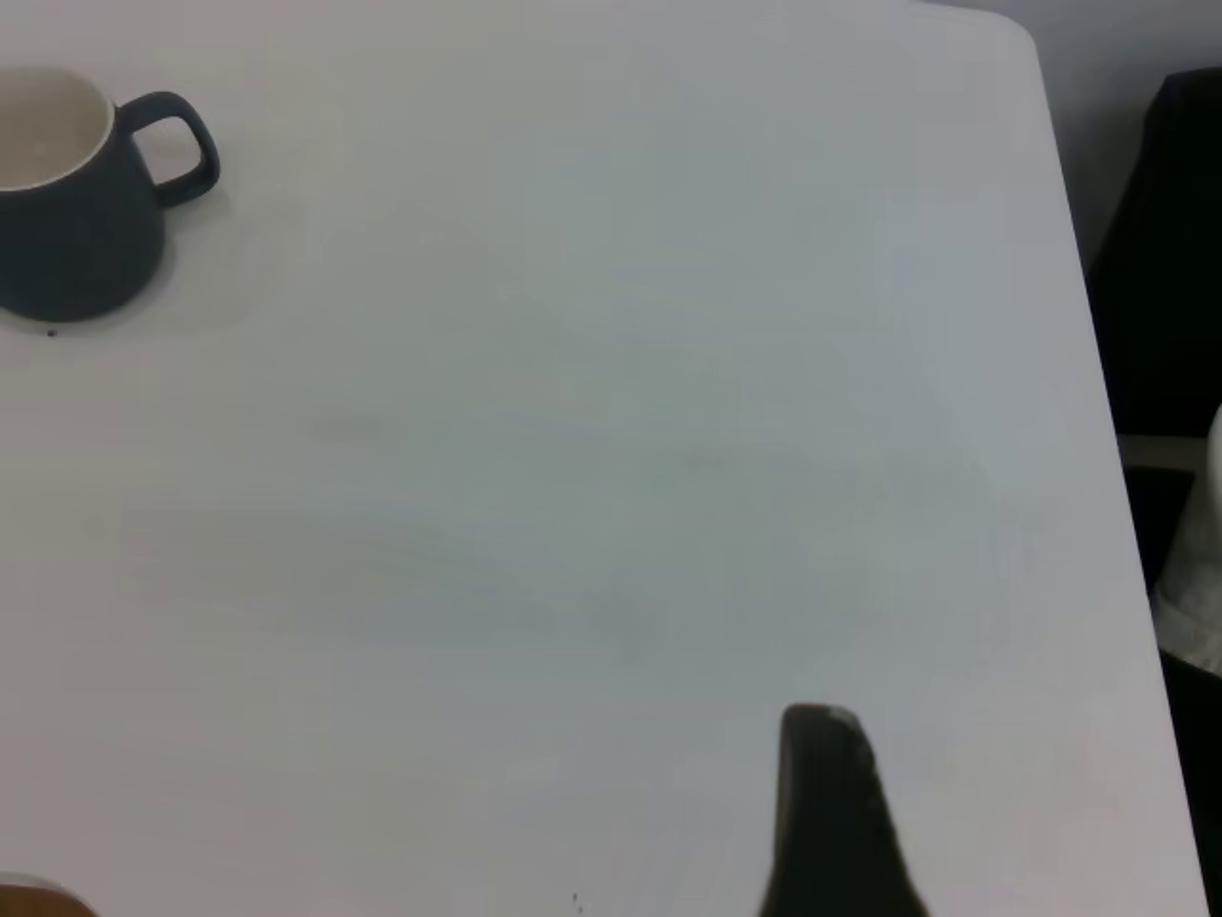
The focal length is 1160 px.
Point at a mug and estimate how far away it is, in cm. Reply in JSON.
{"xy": [83, 220], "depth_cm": 49.6}
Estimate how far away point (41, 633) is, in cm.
46.6
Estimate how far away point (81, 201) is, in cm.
48.8
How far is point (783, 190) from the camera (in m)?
0.625
